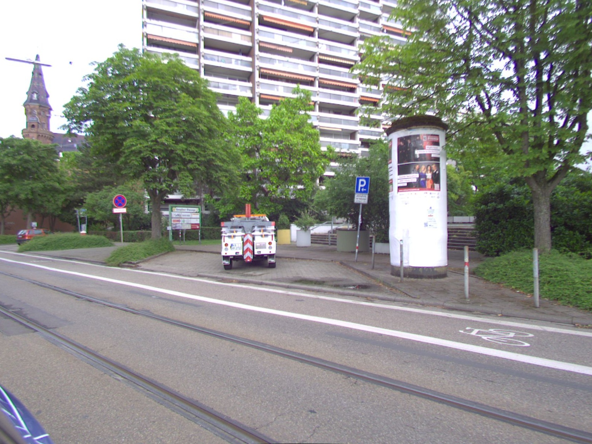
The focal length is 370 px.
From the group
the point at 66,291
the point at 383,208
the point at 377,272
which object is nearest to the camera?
the point at 66,291

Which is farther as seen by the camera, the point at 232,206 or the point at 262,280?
the point at 232,206

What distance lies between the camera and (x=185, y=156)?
18124 millimetres

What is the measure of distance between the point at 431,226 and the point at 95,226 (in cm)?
4133

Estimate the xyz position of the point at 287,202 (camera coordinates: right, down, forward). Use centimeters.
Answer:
(-80, -175, 3407)

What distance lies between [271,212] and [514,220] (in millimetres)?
21174

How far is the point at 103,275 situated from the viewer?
12291 millimetres

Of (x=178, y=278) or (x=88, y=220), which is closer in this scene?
(x=178, y=278)

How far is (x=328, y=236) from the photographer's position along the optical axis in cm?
2573

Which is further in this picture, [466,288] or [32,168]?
[32,168]

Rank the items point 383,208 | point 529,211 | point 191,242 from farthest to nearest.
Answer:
1. point 191,242
2. point 383,208
3. point 529,211

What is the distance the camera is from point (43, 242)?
26367mm

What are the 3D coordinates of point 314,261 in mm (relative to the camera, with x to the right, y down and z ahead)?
(747, 1555, 14988)

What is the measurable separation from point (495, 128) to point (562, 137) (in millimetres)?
1584

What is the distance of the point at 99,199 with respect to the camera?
3349cm

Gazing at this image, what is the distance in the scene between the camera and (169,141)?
658 inches

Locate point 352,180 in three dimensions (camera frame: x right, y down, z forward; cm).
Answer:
(241, -171, 1552)

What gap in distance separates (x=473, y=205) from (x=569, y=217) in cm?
314

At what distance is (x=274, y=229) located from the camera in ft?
41.1

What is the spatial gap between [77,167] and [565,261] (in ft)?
157

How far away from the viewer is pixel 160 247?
66.2ft

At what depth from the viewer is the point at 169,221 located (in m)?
34.9

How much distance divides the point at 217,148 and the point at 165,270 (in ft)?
30.3
